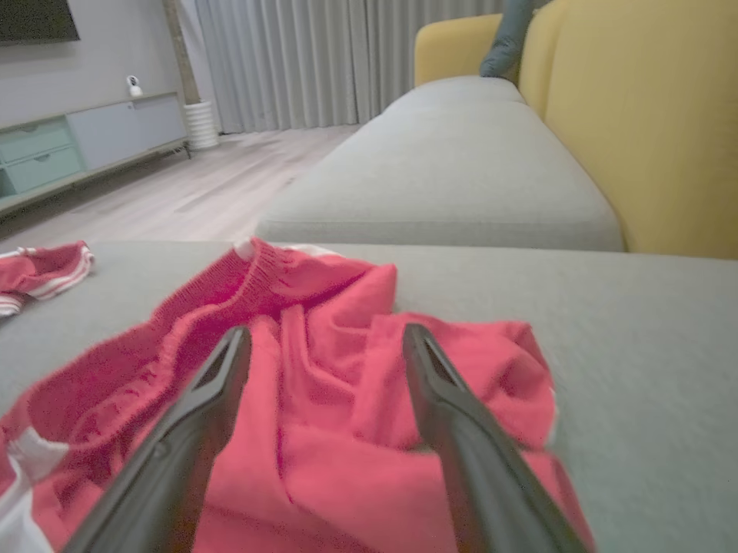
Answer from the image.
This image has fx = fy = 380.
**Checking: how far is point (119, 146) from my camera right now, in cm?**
230.8 cm, roughly.

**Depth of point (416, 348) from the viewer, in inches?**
That's 3.8 in.

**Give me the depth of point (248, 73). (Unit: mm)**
It's 3647 mm away.

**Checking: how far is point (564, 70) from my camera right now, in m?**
1.141 m.

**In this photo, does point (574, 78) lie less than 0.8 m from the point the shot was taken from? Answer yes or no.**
no

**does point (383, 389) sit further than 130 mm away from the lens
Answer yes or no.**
yes

